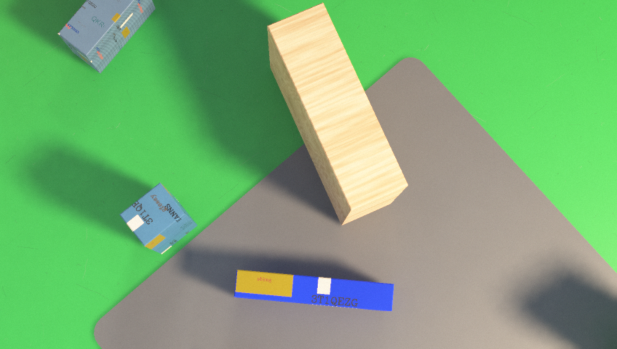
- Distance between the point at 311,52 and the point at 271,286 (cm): 20.1
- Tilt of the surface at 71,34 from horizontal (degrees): 0
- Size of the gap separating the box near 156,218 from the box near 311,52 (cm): 12.1
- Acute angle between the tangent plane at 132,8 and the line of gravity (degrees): 1
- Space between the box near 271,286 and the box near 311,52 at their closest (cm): 5.1
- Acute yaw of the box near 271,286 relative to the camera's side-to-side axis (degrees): 5
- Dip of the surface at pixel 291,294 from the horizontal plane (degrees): 0
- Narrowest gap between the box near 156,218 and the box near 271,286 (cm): 5.8
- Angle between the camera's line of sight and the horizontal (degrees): 81
